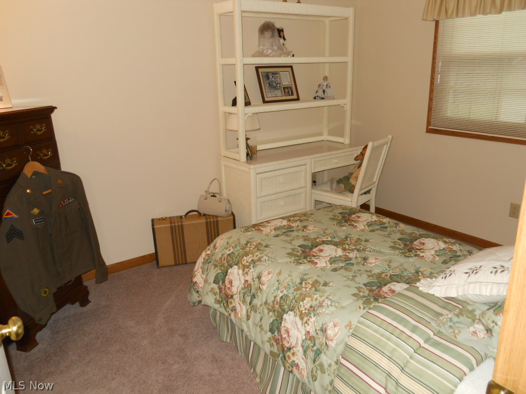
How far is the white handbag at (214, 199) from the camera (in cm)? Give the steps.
Edge pixels: (215, 178), (215, 215)
Real size ≈ 30.7 cm
Size in the image = 215 - 178 = 37 px
Focal length ≈ 420 px
Distance from the camera = focal length · real size / size in the image = 420 · 30.7 / 37 = 348.5 cm
